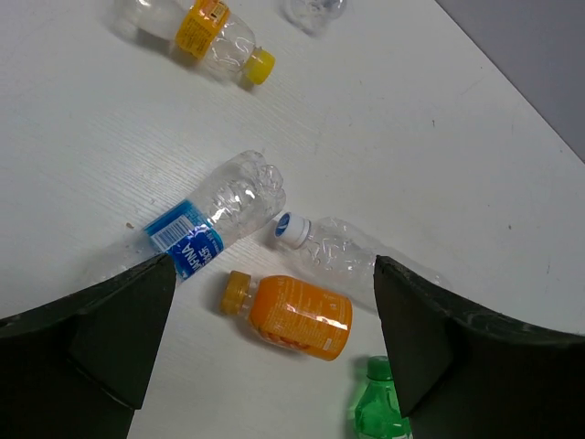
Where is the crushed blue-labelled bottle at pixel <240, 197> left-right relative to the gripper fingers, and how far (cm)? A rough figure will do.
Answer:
left: 3
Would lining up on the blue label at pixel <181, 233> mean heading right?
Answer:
no
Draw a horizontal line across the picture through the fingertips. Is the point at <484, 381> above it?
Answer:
no
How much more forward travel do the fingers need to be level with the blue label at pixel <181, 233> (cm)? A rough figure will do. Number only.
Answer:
9
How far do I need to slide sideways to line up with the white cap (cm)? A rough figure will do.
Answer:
right: 1
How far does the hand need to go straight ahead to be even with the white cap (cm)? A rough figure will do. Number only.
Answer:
13
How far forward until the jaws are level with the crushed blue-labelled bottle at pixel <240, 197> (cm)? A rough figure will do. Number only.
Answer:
12
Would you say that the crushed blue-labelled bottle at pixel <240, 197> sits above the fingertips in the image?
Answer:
yes
